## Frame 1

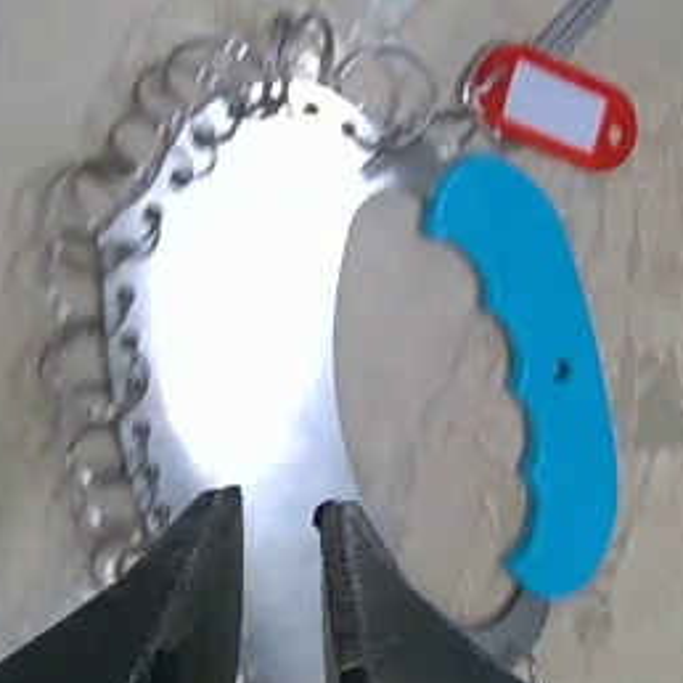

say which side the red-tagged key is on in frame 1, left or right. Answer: right
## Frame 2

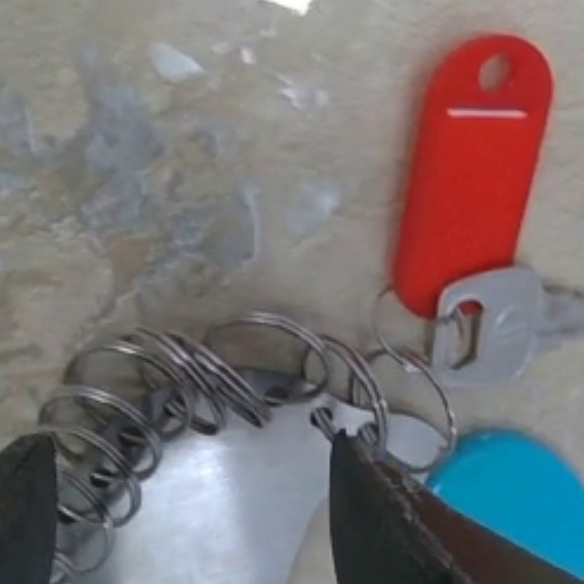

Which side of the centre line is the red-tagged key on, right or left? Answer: right
